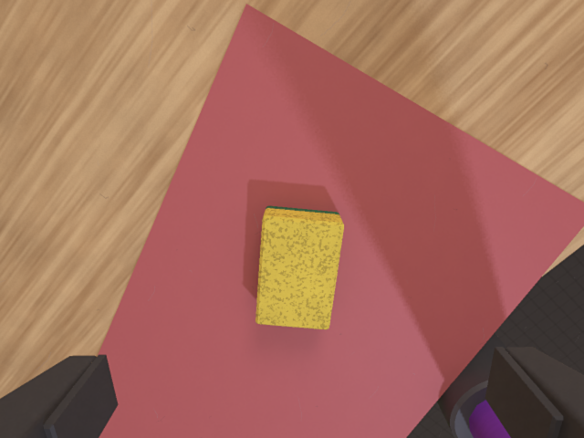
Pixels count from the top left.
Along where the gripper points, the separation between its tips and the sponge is 15.6 centimeters.
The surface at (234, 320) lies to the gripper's left.
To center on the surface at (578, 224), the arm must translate right.
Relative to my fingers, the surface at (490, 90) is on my right.
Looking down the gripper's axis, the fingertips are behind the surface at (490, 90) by 18.6 centimeters.
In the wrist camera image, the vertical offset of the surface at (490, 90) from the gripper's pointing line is 7.5 centimeters up.
